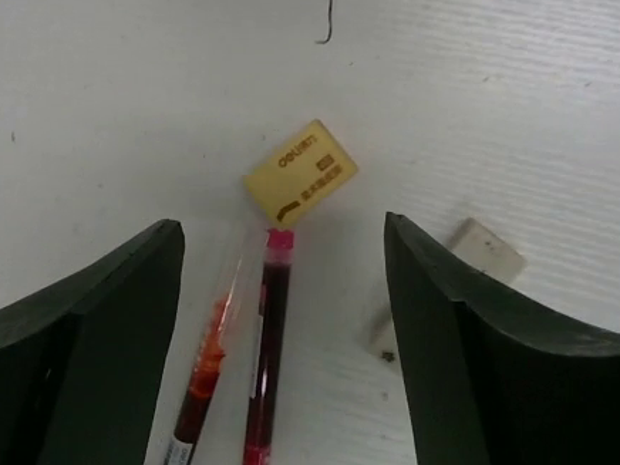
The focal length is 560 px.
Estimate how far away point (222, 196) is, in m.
0.200
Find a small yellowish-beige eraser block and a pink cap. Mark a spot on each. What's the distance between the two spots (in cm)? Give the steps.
Small yellowish-beige eraser block: pixel (310, 167), depth: about 18.3 cm
Pink cap: pixel (279, 238), depth: about 19.2 cm
Gap in the image plane: about 2.7 cm
Depth gap = 19.2 - 18.3 = 0.9 cm
Straight-line distance = sqrt(gap in the image plane^2 + depth gap^2) = sqrt(2.7^2 + 0.9^2) = 2.8 cm
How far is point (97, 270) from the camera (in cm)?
10.5
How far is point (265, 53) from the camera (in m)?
0.195
